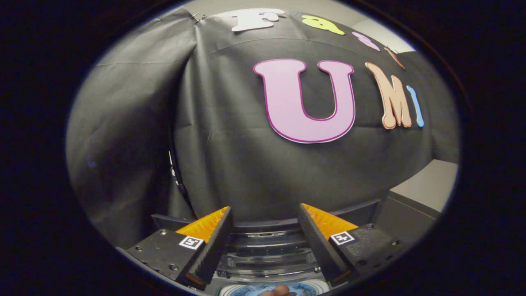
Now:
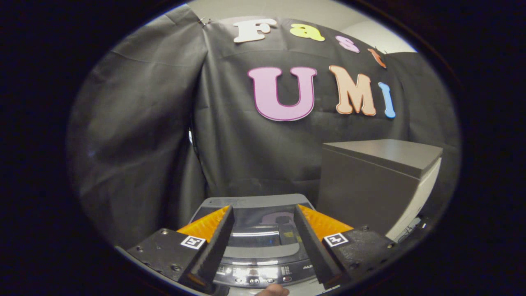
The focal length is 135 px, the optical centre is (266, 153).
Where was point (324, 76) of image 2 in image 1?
[361, 76]
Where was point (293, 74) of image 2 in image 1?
[322, 70]
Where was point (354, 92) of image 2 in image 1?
[394, 98]
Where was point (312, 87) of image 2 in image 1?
[350, 90]
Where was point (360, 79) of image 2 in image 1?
[394, 82]
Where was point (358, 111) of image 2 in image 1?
[399, 123]
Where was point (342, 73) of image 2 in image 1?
[379, 73]
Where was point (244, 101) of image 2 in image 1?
[249, 112]
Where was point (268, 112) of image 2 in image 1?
[289, 129]
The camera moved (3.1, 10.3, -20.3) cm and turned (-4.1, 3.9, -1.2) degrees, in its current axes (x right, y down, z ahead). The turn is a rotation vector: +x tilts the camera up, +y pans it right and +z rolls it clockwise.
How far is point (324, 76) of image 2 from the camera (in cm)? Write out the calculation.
In image 1: (361, 76)
Lens distortion: too large to triangulate
Estimated depth ≈ 48.7 cm
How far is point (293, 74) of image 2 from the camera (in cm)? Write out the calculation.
In image 1: (322, 70)
Lens distortion: too large to triangulate
Estimated depth ≈ 48.9 cm
